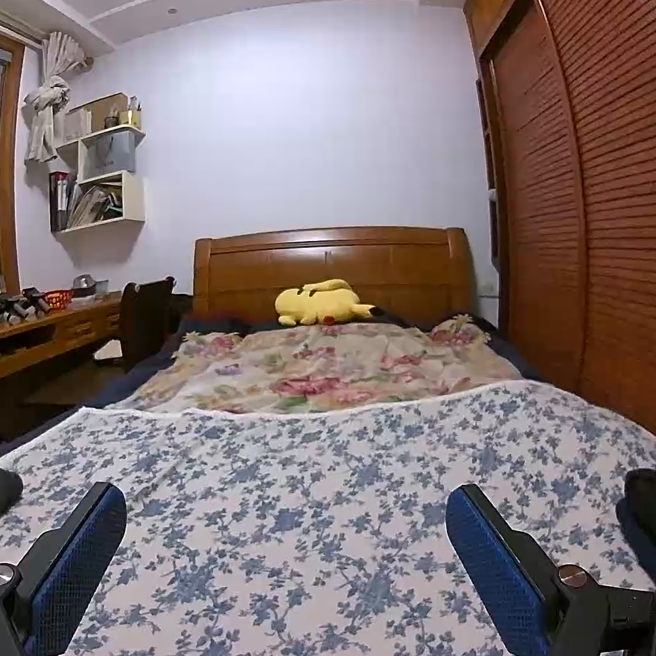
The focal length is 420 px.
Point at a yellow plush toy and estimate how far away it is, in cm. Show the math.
Location: (314, 303)
Edges: (276, 311), (358, 297)
Span in the image = √((358 − 276)² + (311 − 297)²) = 83 px
True span ≈ 36.8 cm
Distance = focal length × true span / span in the image = 420 × 36.8 / 83 = 186.2 cm
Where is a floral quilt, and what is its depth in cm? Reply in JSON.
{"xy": [287, 625], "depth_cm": 30.8}
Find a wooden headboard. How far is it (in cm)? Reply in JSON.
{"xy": [415, 272], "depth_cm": 193.8}
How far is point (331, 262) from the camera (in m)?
2.003
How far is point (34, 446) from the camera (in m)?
0.748
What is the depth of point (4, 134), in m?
1.538
